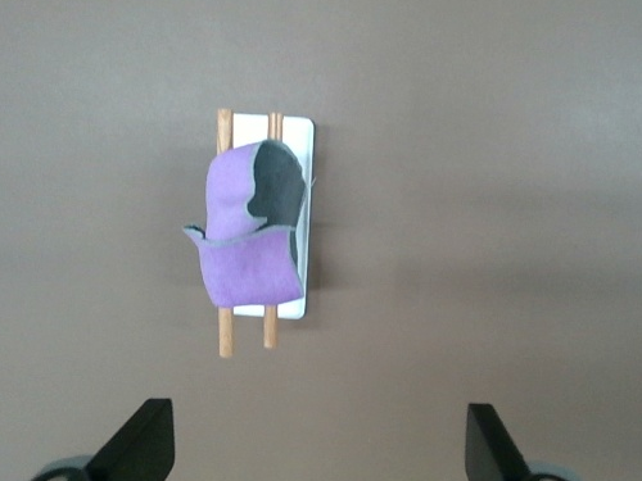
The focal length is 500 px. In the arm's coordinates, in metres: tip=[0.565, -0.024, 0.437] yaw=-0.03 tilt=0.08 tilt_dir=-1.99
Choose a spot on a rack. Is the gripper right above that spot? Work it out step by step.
Rack: pixel (225, 335)
Where the gripper would land: (355, 236)
Error right in the image ≈ -0.129 m
Error up in the image ≈ -0.080 m
Image right, in the arm's axes = (cos(yaw), sin(yaw)) = (cos(-0.03), sin(-0.03)) = (1.000, -0.030)
Image up, in the arm's axes = (-sin(yaw), cos(yaw)) = (0.030, 1.000)
Move = error right * image right + error up * image up = -0.129 * (1.000, -0.030) + (-0.080) * (0.030, 1.000) = (-0.131, -0.076) m
New position = tip + move = (0.565, -0.024) + (-0.131, -0.076) = (0.434, -0.100) m
Distance to move = sqrt((-0.131)^2 + (-0.076)^2) = 0.151 m
Lined up (within 0.02 m)? 0.151 >= 0.02, so no
